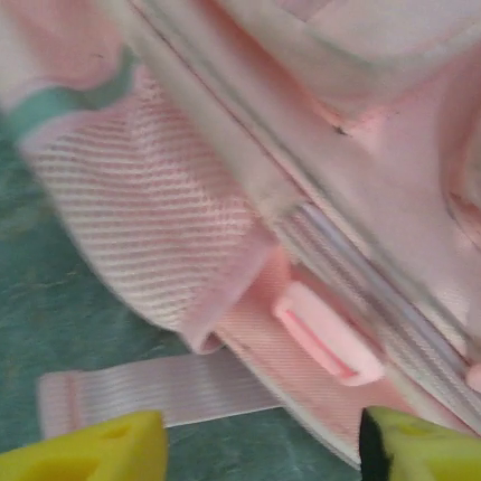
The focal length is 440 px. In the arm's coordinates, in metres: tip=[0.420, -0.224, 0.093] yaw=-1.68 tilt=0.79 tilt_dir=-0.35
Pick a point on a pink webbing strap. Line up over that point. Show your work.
Pink webbing strap: at (159, 392)
Going straight down, the gripper lands at: (215, 422)
Gap right in the picture ~ -0.020 m
Gap up in the picture ~ 0.012 m
Picture right, in the arm's axes = (cos(yaw), sin(yaw)) = (cos(-1.68), sin(-1.68)) = (-0.109, -0.994)
Picture up, in the arm's axes = (-sin(yaw), cos(yaw)) = (0.994, -0.109)
Move = gap right * picture right + gap up * picture up = -0.020 * (-0.109, -0.994) + 0.012 * (0.994, -0.109) = (0.014, 0.019) m
New position = tip + move = (0.420, -0.224) + (0.014, 0.019) = (0.434, -0.205) m
Distance to move = sqrt(0.014**2 + 0.019**2) = 0.024 m
Lined up before the move (within 0.02 m)? 0.024 >= 0.02, so no
